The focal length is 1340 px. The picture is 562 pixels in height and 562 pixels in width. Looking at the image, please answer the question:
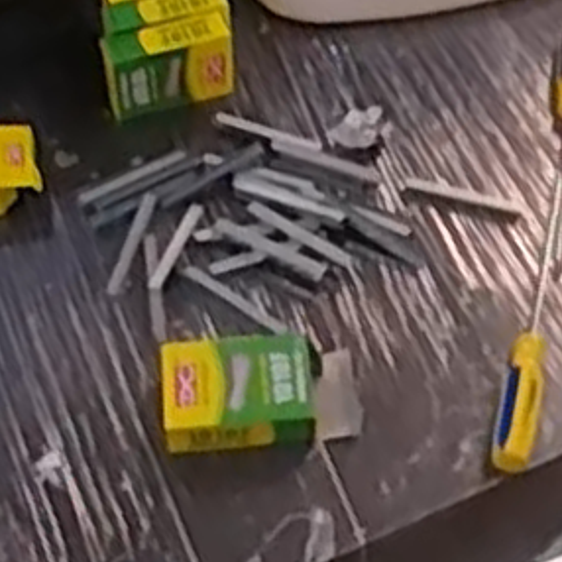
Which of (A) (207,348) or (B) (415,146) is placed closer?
(A) (207,348)

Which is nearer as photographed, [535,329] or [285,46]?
[535,329]

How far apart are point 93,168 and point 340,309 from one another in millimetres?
276

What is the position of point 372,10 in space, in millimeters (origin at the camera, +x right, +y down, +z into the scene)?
(89, -263, 1283)

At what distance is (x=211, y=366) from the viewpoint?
1.01 metres

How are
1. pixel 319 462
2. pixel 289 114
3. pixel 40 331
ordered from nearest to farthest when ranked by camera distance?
pixel 319 462 → pixel 40 331 → pixel 289 114

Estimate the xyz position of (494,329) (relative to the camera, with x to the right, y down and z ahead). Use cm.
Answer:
(16.8, 3.8, 106.1)

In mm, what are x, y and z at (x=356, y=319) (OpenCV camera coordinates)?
(60, 30, 1072)

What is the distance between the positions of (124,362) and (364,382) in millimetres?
189

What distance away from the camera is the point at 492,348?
1.05 m

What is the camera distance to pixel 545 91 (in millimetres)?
1251

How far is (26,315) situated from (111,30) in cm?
28.0

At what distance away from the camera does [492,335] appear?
105.9cm

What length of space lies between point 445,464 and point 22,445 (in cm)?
31.5

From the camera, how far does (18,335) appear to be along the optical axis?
43.51 inches

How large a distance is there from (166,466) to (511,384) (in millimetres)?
265

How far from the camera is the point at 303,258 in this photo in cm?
111.3

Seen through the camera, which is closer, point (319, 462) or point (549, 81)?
point (319, 462)

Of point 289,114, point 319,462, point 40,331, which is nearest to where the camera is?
point 319,462

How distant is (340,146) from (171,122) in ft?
0.51

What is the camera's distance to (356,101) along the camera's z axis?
1224 mm

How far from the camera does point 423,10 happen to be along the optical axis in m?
1.29

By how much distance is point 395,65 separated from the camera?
1.25 metres
